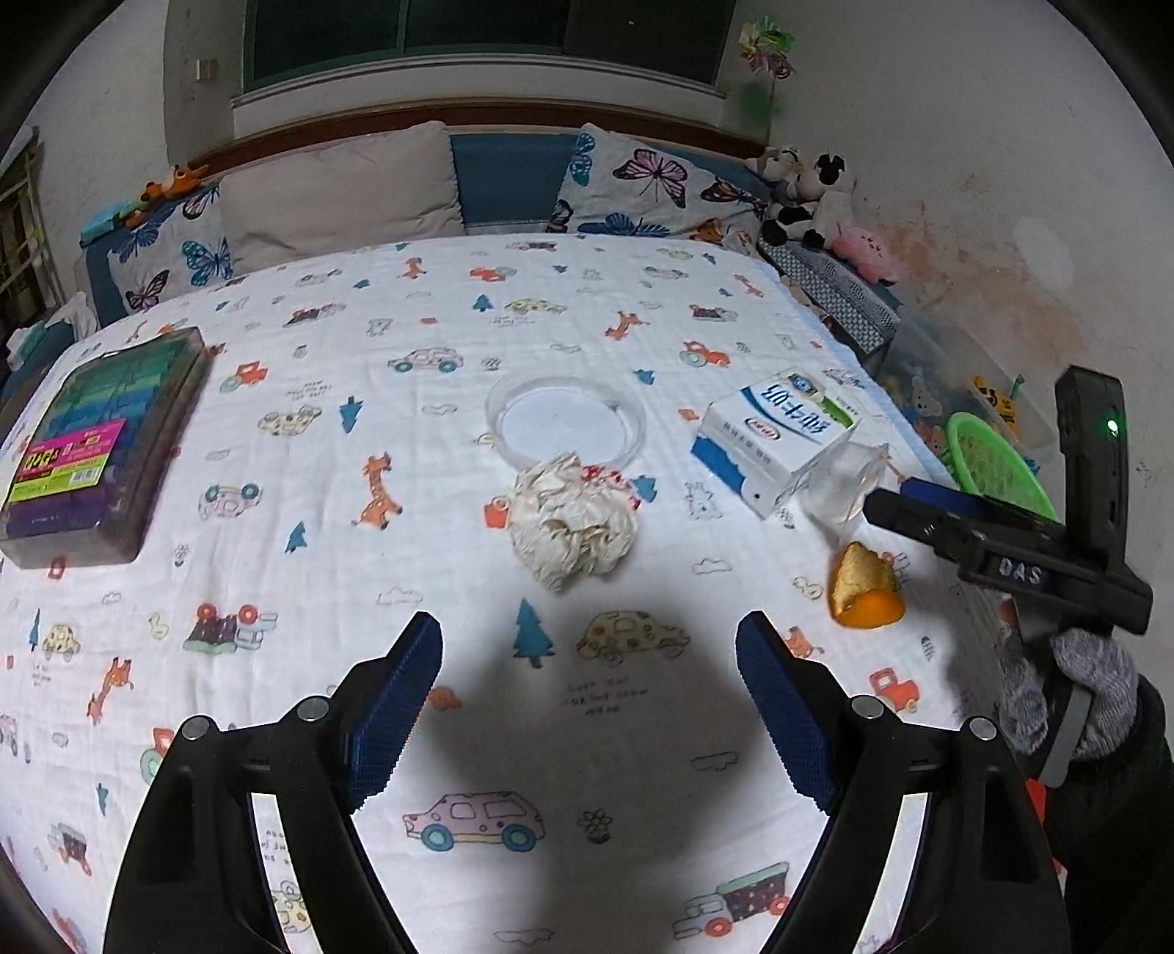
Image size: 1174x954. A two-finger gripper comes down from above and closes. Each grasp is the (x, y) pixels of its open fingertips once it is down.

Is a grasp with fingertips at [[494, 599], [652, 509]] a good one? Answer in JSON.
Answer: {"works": true}

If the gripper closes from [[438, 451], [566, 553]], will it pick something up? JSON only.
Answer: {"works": false, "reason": "finger_hits_object"}

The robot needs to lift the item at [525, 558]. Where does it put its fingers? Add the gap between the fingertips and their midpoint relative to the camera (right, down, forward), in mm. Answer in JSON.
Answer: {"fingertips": [[487, 517], [650, 547]], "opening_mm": 78, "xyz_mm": [-8, 15, 210]}

